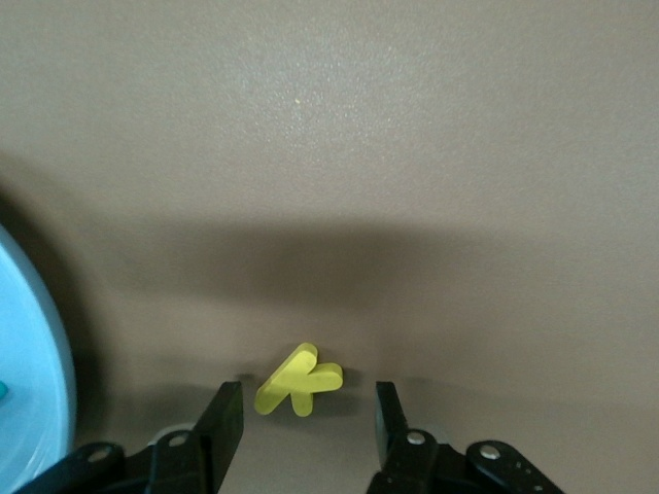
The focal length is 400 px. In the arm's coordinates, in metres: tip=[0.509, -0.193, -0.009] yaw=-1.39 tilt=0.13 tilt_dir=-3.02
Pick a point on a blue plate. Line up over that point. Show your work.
Blue plate: at (37, 403)
Going straight down, the gripper lands at: (307, 402)
Error right in the image ≈ -0.106 m
Error up in the image ≈ 0.006 m
Image right, in the arm's axes = (cos(yaw), sin(yaw)) = (cos(-1.39), sin(-1.39)) = (0.180, -0.984)
Image up, in the arm's axes = (-sin(yaw), cos(yaw)) = (0.984, 0.180)
Move = error right × image right + error up × image up = -0.106 × (0.180, -0.984) + 0.006 × (0.984, 0.180) = (-0.013, 0.105) m
Target = tip + move = (0.509, -0.193) + (-0.013, 0.105) = (0.496, -0.088) m
Distance to move = √((-0.013)² + 0.105²) = 0.106 m
Already lined up (within 0.02 m)? 0.106 ≥ 0.02, so no
